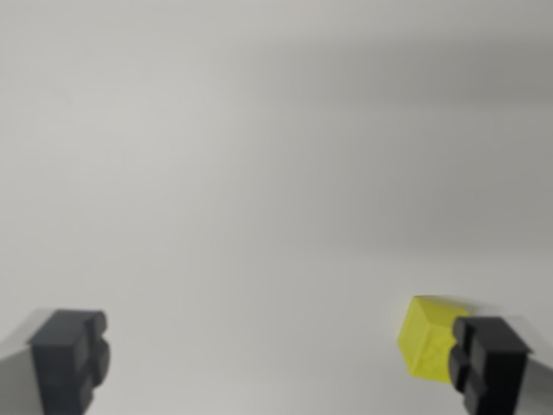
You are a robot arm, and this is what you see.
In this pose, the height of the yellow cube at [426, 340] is 5.5 cm.
